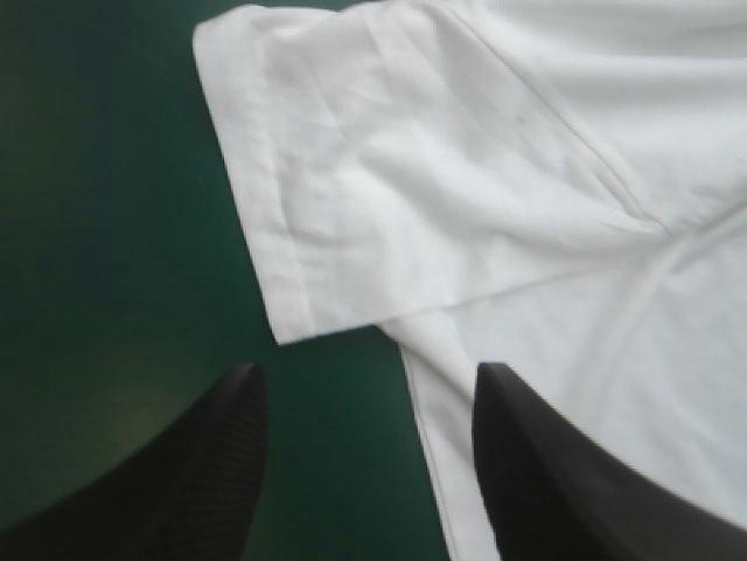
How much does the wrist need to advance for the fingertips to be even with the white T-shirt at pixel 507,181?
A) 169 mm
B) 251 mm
A
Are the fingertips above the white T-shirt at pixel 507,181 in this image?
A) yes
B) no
B
